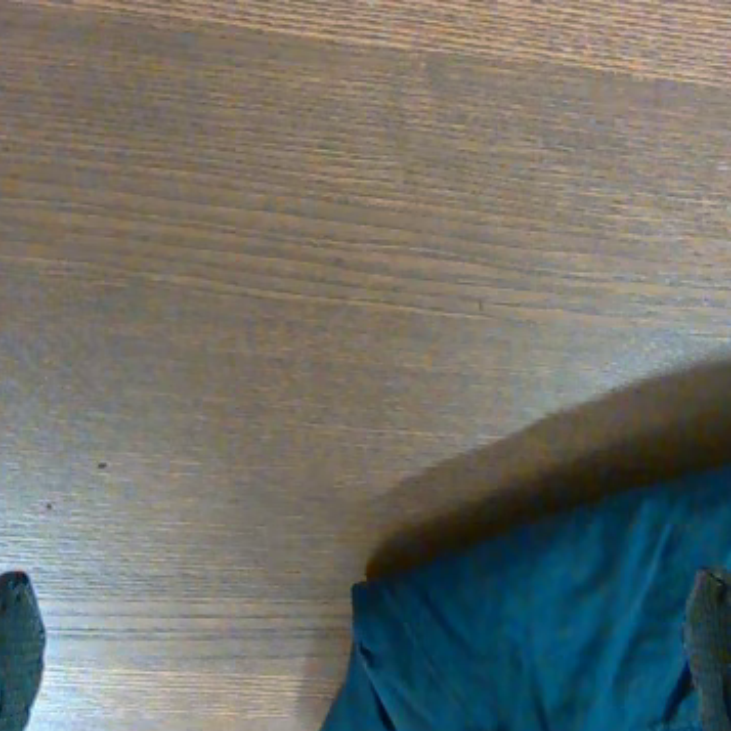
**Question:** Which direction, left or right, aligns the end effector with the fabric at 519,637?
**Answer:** right

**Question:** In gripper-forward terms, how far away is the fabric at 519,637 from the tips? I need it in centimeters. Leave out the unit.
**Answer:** 12.9

